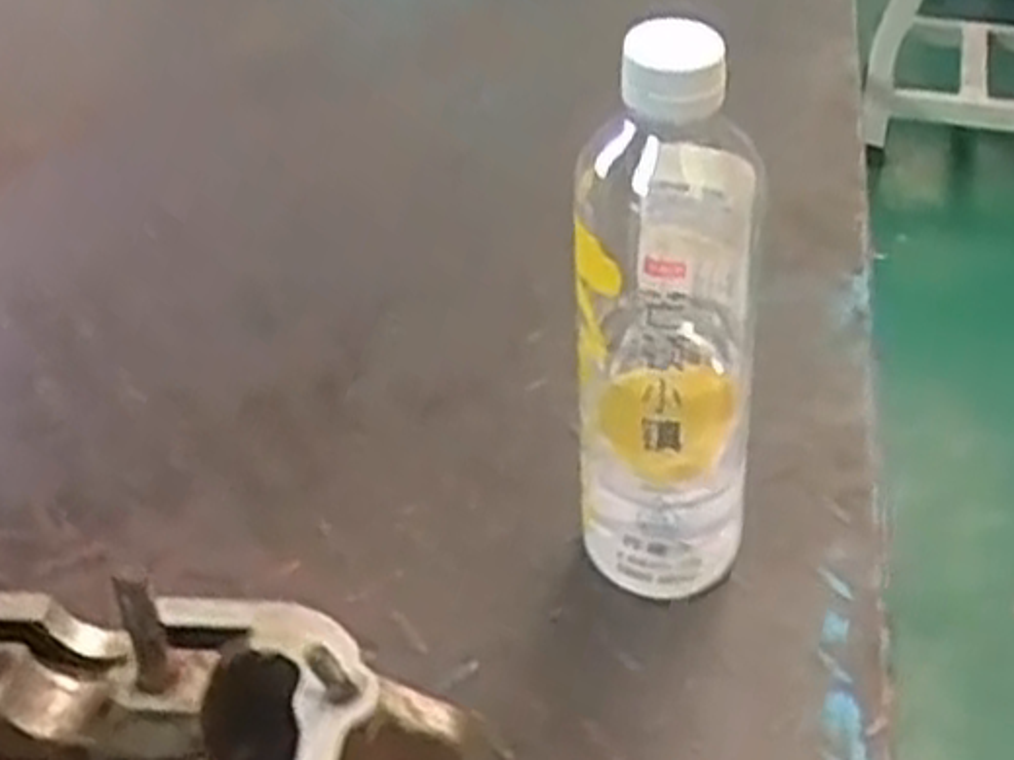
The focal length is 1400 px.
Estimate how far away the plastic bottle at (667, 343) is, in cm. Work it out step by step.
Endpoints: (667, 16), (667, 599)
Real span ≈ 20.1 cm
Span in pixels = 599 - 16 = 583 px
Depth = focal length * real span / span in pixels = 1400 * 20.1 / 583 = 48.3 cm
